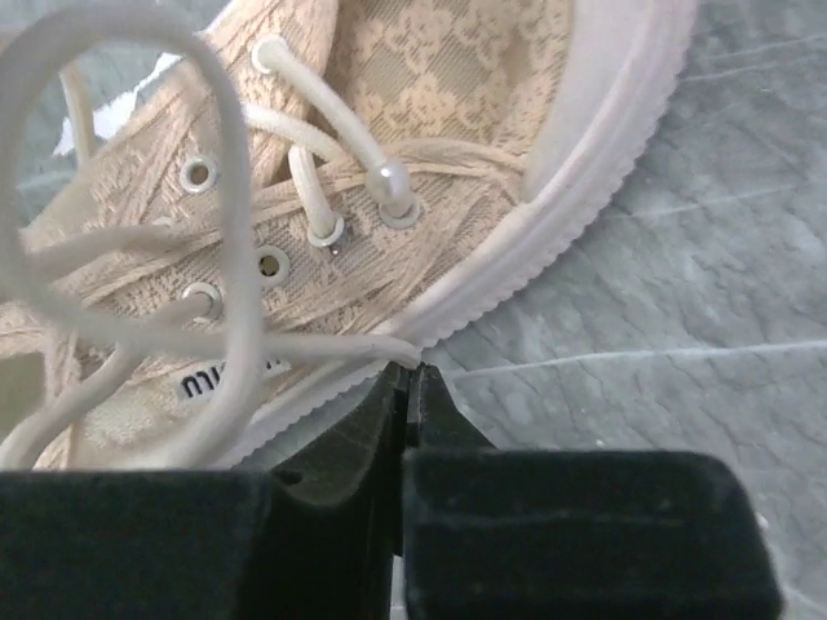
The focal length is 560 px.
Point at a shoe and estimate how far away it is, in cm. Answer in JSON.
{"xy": [492, 113], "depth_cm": 12.9}
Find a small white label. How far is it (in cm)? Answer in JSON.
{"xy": [195, 386], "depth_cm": 12.0}
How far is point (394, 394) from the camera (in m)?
0.118
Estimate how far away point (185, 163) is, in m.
0.126
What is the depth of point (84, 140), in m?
0.187
